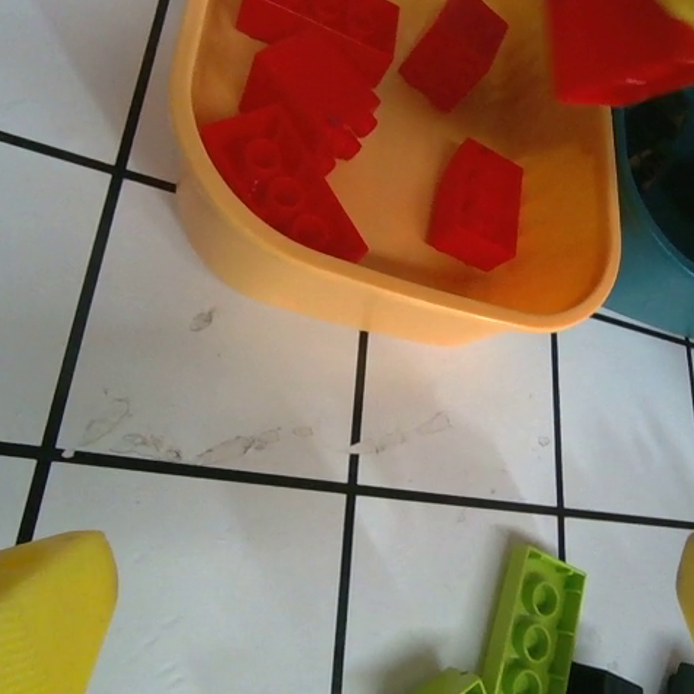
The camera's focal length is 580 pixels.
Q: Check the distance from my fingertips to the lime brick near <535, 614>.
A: around 155 mm
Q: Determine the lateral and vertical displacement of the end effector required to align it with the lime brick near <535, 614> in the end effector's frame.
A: 56 mm right, 118 mm down
